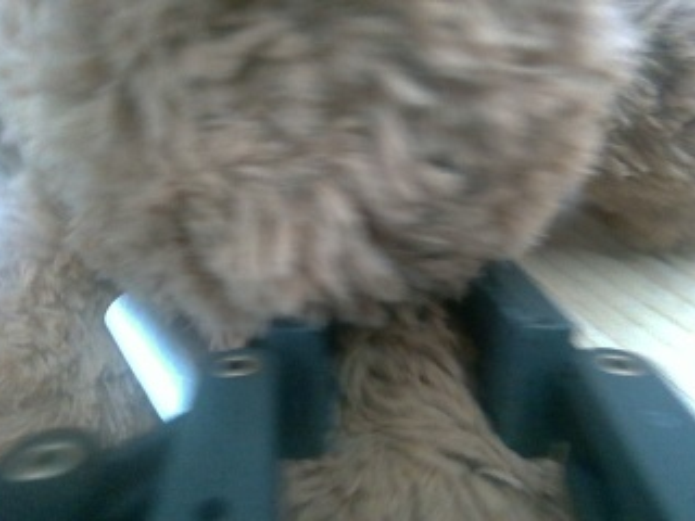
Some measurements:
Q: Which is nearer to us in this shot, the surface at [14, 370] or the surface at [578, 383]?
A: surface at [578, 383]
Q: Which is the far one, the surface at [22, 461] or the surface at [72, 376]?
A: surface at [72, 376]
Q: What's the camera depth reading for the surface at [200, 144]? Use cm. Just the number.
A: 8
